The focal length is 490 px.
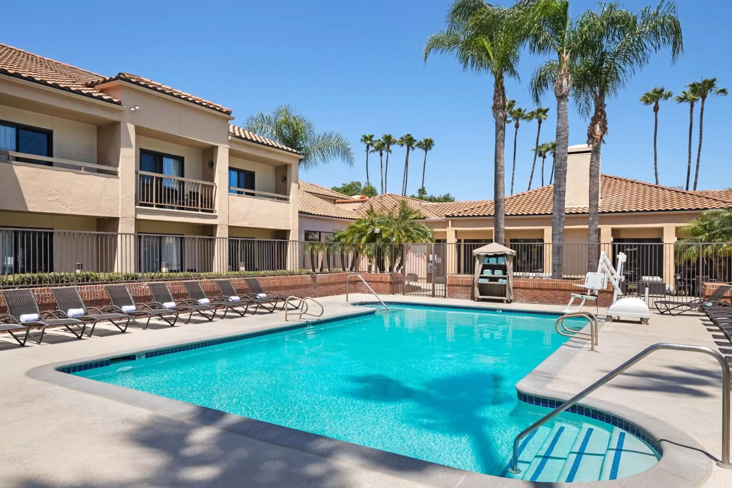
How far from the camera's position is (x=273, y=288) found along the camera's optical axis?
18.3 meters

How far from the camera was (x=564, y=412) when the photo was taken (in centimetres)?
645

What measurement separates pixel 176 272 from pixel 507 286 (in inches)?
476

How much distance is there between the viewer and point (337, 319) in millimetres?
14836

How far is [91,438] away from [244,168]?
1977cm

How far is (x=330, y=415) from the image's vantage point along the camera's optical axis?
6848 millimetres

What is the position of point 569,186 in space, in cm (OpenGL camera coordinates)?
(1140, 323, -2748)

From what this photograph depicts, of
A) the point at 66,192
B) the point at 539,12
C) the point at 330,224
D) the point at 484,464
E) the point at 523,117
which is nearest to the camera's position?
the point at 484,464

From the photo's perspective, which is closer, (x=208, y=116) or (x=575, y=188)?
(x=208, y=116)

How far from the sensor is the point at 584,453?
215 inches

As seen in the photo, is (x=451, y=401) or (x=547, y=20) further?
(x=547, y=20)

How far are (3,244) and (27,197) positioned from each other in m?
2.10

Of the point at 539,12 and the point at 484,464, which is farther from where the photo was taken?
the point at 539,12

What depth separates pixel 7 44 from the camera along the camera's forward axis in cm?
2020

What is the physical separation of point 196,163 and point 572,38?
1615cm

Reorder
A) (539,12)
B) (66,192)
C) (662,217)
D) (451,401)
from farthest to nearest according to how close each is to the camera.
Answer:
(662,217)
(539,12)
(66,192)
(451,401)

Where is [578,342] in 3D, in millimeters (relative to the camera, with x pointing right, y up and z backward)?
(4641, -2164, -10734)

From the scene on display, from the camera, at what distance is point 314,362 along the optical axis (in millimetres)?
10016

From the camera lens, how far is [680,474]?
160 inches

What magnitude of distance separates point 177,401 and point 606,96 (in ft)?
68.1

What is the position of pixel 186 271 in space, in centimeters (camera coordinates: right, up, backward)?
(-606, -94, -1656)

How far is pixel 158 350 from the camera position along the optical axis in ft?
31.7

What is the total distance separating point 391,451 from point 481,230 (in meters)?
24.3
